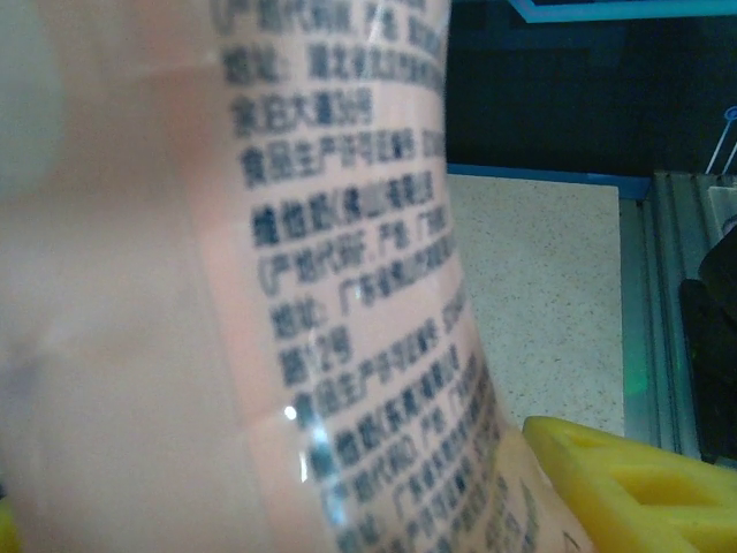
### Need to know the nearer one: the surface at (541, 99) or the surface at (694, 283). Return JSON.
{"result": "surface at (694, 283)"}

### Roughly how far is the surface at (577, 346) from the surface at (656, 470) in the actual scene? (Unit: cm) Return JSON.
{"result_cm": 41.7}

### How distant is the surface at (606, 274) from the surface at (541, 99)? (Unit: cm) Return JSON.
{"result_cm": 26.4}

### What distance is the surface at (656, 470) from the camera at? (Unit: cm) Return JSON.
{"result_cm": 6.6}

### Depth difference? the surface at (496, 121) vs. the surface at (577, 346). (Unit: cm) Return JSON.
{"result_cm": 20.8}

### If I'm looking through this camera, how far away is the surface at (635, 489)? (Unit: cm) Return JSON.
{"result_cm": 6.8}

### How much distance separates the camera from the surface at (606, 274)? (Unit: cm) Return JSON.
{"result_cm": 50.5}

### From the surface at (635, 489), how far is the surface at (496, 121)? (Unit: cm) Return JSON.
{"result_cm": 65.8}

